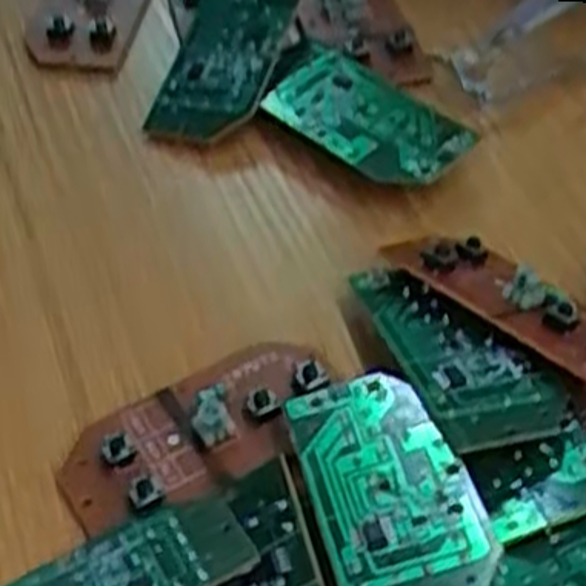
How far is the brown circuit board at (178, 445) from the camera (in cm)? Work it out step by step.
Endpoints: (63, 500), (332, 370)
Real size: about 6.1 cm
Size in pixels = sqrt((332 - 63)^2 + (500 - 370)^2) = 299 px
Focal length: about 1190 px
Distance = focal length * real size / size in pixels = 1190 * 6.1 / 299 = 24.3 cm
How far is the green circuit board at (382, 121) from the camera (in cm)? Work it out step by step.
Endpoints: (277, 65), (450, 167)
Real size: about 5.1 cm
Size in pixels = sqrt((450 - 277)^2 + (167 - 65)^2) = 201 px
Distance = focal length * real size / size in pixels = 1190 * 5.1 / 201 = 30.2 cm
